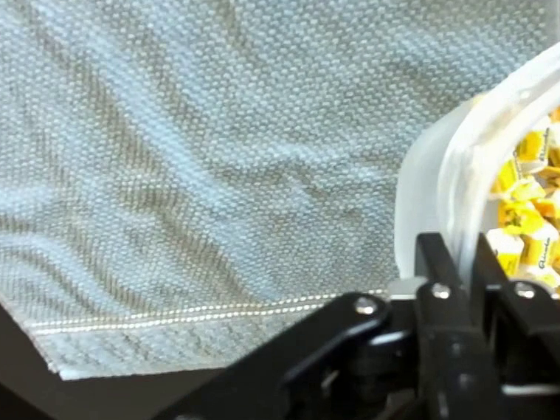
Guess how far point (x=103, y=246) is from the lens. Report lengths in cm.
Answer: 40.7 cm
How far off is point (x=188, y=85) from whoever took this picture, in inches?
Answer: 12.5 in
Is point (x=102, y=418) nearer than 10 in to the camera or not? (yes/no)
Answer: no
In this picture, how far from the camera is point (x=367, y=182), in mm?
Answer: 322 mm
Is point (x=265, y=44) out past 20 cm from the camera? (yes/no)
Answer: yes
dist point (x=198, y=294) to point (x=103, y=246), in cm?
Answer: 7.4 cm
